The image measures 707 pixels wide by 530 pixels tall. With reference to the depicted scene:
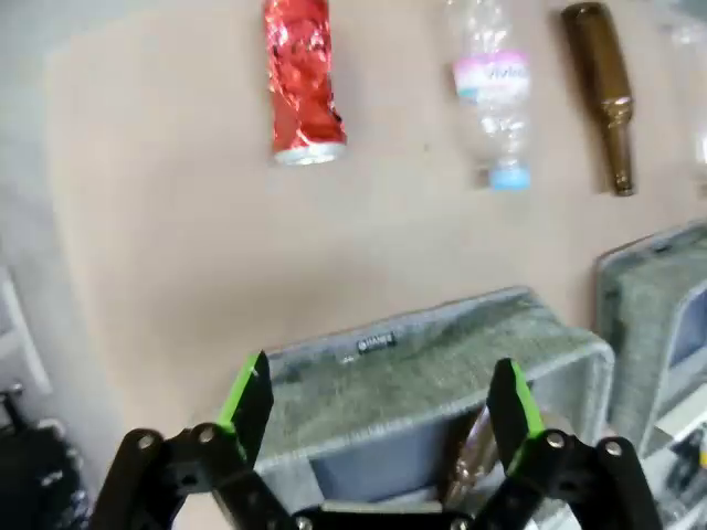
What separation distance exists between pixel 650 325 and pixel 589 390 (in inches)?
3.40

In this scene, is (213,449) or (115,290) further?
(115,290)

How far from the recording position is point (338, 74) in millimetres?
299

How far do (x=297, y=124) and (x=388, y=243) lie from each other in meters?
0.124

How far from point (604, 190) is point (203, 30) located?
0.410 metres

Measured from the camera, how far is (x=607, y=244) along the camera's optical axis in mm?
365

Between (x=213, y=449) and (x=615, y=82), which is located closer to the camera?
(x=213, y=449)

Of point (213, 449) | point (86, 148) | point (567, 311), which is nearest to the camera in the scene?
point (213, 449)

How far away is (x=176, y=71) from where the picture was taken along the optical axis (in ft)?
0.914

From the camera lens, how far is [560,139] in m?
0.336

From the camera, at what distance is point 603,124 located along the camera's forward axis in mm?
310

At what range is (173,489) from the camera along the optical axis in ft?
0.314

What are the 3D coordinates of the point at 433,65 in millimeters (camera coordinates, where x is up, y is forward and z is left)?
(176, 308, -68)

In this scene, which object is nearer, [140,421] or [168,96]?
[168,96]

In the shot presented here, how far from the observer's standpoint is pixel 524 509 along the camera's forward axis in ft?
0.243

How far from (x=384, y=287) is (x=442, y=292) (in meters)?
0.052

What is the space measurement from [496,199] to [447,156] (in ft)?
0.195

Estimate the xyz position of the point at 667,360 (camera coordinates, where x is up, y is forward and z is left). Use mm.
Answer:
(-80, 273, -280)

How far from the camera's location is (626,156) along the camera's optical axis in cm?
31.4

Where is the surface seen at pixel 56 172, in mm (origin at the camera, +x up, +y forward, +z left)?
(86, 276, 261)

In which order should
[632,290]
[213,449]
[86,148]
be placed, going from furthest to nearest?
[632,290], [86,148], [213,449]

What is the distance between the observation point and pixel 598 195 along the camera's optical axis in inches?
13.91

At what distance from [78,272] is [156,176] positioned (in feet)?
0.371
